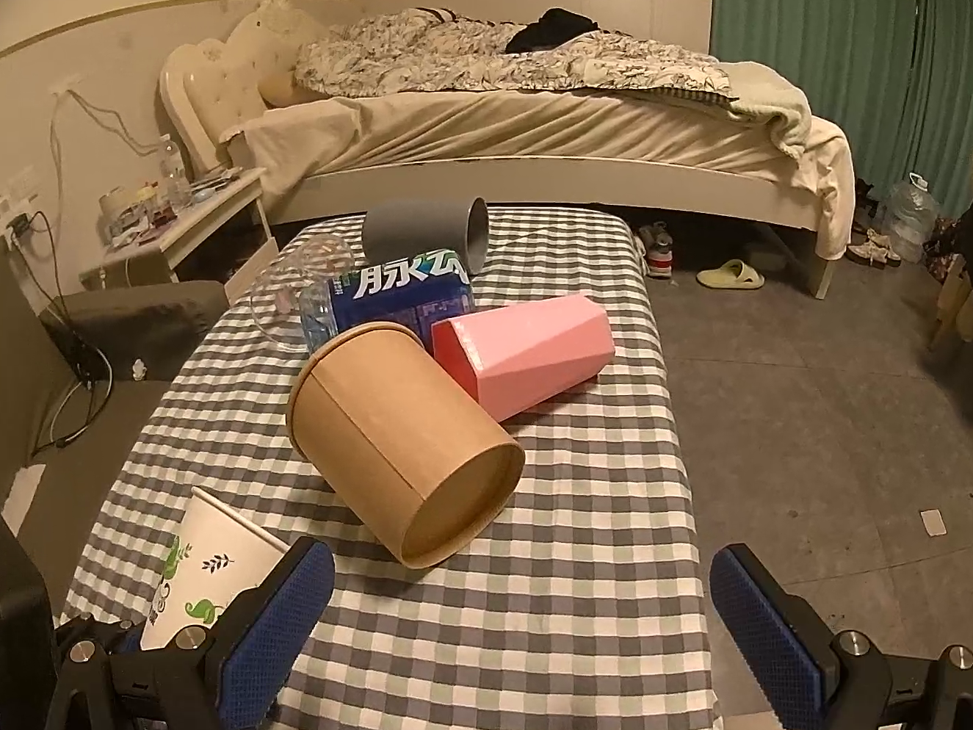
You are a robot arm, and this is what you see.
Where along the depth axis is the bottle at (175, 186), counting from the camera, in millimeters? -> About 746 millimeters.
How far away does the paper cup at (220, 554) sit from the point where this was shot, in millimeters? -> Somewhere near 146 millimeters.
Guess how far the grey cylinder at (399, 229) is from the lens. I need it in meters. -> I'd say 0.348 meters.
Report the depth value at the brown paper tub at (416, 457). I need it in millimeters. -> Maybe 167 millimeters.
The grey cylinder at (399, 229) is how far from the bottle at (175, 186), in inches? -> The distance is about 36.4 inches.
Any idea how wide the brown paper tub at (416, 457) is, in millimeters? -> It measures about 72 millimeters.
